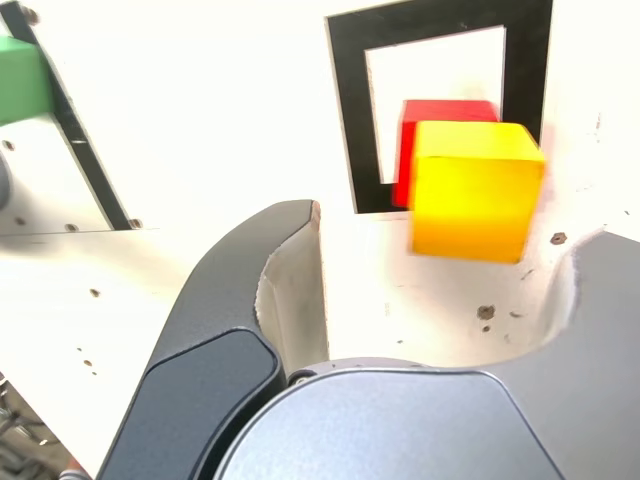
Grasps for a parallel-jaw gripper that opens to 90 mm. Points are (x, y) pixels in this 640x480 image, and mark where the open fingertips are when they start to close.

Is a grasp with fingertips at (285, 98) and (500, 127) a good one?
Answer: No

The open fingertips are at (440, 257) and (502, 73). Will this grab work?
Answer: Yes

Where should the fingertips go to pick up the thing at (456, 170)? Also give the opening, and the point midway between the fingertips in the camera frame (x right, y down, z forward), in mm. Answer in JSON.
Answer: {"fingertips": [[385, 172], [549, 182]], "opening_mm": 62, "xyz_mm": [58, -25, 153]}

